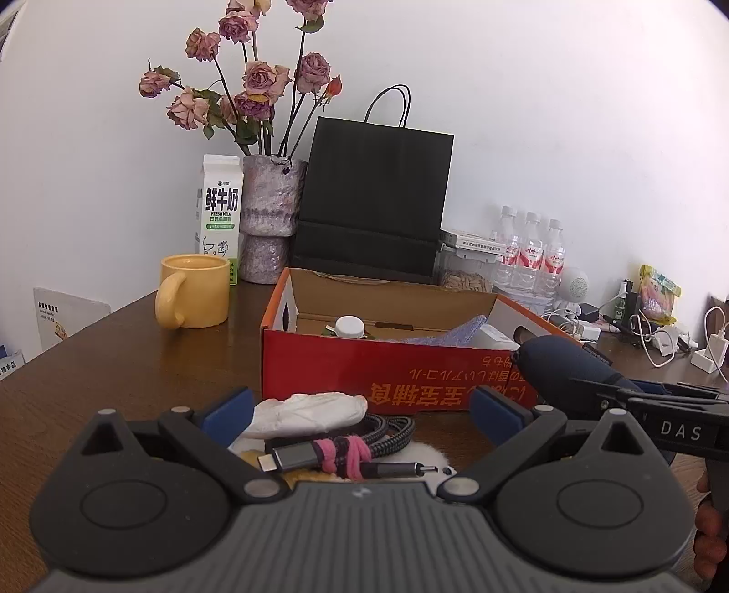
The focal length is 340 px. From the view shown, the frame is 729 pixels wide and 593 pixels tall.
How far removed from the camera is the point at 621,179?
2.136 feet

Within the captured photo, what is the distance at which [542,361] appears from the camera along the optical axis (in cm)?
20.5

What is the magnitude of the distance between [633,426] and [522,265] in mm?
668

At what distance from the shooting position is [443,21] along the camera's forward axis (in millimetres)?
568

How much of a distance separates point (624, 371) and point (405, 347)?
471mm

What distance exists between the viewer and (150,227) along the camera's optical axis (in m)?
0.714

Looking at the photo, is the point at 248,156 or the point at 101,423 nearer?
the point at 101,423

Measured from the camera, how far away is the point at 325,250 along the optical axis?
2.017ft

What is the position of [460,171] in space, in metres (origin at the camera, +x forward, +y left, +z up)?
(0.671, -0.211, 0.287)

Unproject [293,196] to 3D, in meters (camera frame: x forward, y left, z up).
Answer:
(0.595, 0.127, 0.199)

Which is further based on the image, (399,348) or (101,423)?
(399,348)

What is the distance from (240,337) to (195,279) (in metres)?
0.090

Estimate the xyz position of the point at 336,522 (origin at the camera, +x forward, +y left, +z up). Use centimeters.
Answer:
(5.0, 0.4, -3.7)

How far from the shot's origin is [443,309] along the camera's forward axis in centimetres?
50.8

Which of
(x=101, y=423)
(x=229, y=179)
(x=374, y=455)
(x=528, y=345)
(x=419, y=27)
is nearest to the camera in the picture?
(x=101, y=423)

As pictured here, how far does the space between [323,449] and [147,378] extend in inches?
8.76

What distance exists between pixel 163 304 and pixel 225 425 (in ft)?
0.932

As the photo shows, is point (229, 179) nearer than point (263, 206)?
Yes

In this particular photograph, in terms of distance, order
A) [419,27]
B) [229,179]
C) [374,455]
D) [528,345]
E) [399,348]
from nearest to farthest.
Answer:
[374,455]
[528,345]
[399,348]
[229,179]
[419,27]

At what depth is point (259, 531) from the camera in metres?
0.046

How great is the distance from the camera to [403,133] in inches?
22.07

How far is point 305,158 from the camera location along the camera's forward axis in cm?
66.0

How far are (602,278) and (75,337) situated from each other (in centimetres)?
105.8
